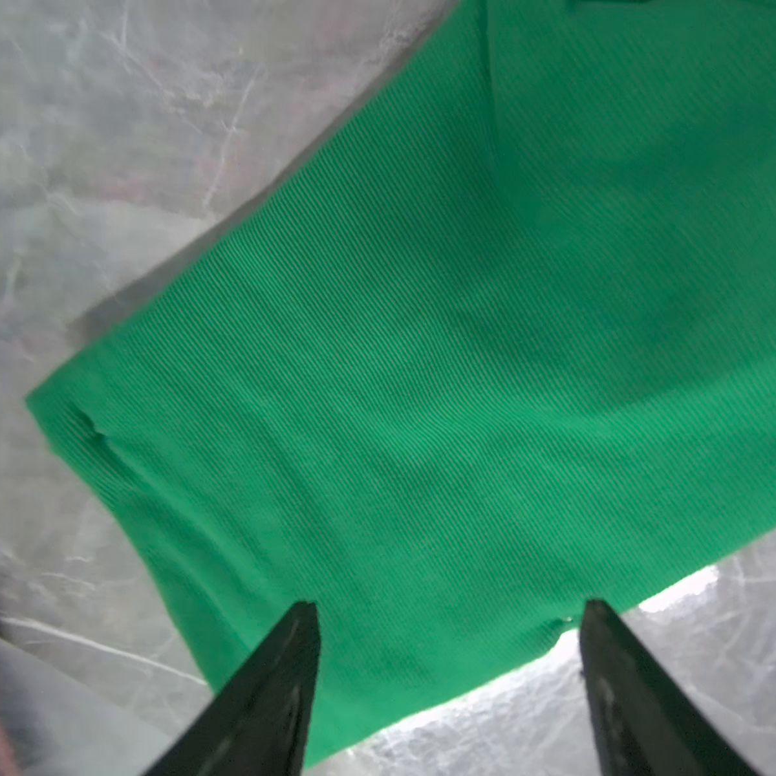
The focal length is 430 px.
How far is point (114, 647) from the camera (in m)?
0.206
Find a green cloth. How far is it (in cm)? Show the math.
Location: (646, 268)
Edge pixels: (421, 50), (723, 555)
Size in pixels = √((723 - 421)² + (555 - 50)²) = 588 px
Real size ≈ 18.4 cm
Distance from the camera = focal length · real size / size in pixels = 430 · 18.4 / 588 = 13.5 cm
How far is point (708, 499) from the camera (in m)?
0.141
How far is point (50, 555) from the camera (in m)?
0.205
